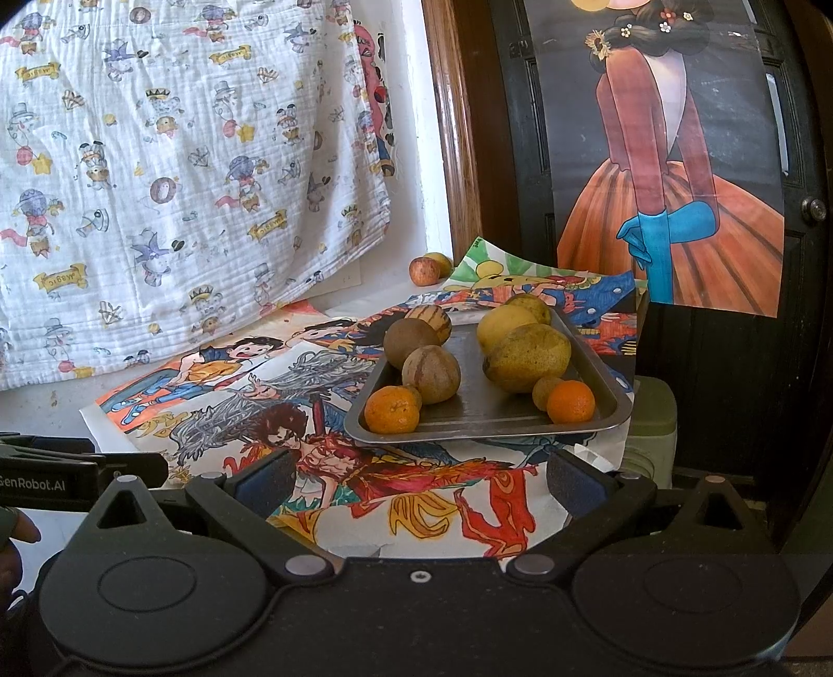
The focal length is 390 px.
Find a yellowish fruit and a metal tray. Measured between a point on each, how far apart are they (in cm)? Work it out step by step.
Yellowish fruit: at (490, 327), depth ~ 35.7 cm
Metal tray: at (481, 410), depth ~ 29.4 cm
Difference in the image plane ~ 7.0 cm
Depth difference = 35.7 - 29.4 = 6.3 cm
Straight-line distance = sqrt(difference in the image plane**2 + depth difference**2) = sqrt(7.0**2 + 6.3**2) = 9.4 cm
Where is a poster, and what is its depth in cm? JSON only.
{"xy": [657, 104], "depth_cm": 62.3}
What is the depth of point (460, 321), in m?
0.500
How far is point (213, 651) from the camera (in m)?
0.034
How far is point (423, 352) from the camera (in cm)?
31.0
